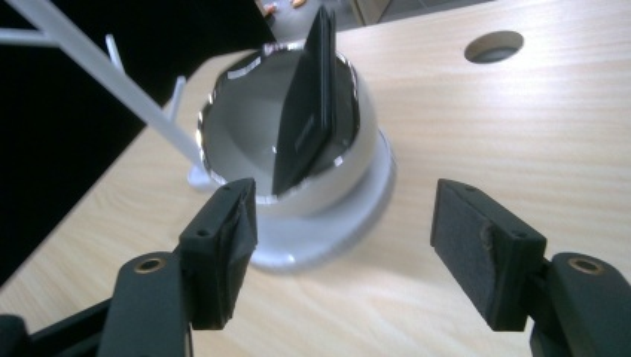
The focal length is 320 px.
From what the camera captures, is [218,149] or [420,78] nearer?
[218,149]

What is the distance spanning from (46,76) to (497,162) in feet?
3.76

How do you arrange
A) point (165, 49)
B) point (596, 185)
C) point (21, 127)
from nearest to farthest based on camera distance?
point (596, 185), point (21, 127), point (165, 49)

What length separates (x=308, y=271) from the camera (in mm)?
252

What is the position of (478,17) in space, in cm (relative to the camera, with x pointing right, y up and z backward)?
(17.7, 17.5, -34.8)

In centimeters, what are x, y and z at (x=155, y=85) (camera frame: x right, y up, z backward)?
(-57.5, 33.4, -116.1)

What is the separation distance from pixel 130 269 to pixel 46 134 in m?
1.13

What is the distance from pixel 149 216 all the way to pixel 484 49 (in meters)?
0.42

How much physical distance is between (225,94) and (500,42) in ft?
0.91

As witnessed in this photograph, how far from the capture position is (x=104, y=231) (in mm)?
421

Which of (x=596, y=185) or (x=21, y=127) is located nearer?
(x=596, y=185)

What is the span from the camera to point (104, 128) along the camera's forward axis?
103.9 cm

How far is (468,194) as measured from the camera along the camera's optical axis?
87 millimetres

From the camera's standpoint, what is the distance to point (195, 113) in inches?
20.19

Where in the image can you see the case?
[307, 104]

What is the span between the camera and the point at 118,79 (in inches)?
11.88

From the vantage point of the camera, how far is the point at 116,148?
3.526 feet

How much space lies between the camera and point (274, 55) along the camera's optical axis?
0.858 ft
